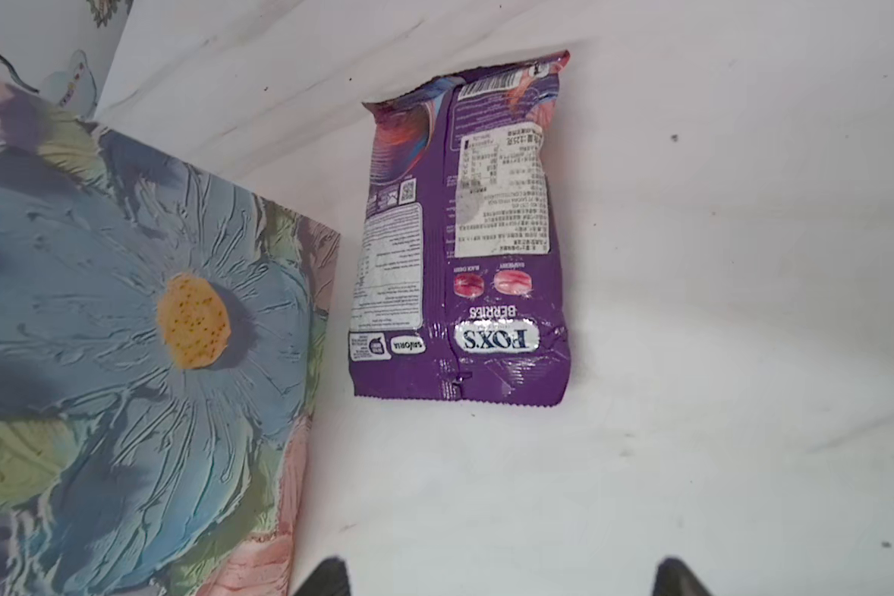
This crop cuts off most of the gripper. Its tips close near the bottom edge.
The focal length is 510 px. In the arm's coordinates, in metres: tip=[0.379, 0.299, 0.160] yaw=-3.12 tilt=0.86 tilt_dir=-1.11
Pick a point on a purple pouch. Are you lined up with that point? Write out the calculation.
Purple pouch: pixel (456, 331)
Spot straight below the gripper: (636, 513)
Offset right in the image: about -0.077 m
Offset up in the image: about 0.078 m
Image right, in the arm's axes = (cos(yaw), sin(yaw)) = (cos(-3.12), sin(-3.12)) = (-1.000, -0.022)
Image up, in the arm's axes = (-sin(yaw), cos(yaw)) = (0.022, -1.000)
Move = offset right * image right + offset up * image up = -0.077 * (-1.000, -0.022) + 0.078 * (0.022, -1.000) = (0.079, -0.076) m
Target = tip + move = (0.379, 0.299) + (0.079, -0.076) = (0.458, 0.223) m
Distance to move = sqrt(0.079^2 + (-0.076)^2) = 0.110 m
Lined up (within 0.02 m)? 0.110 >= 0.02, so no
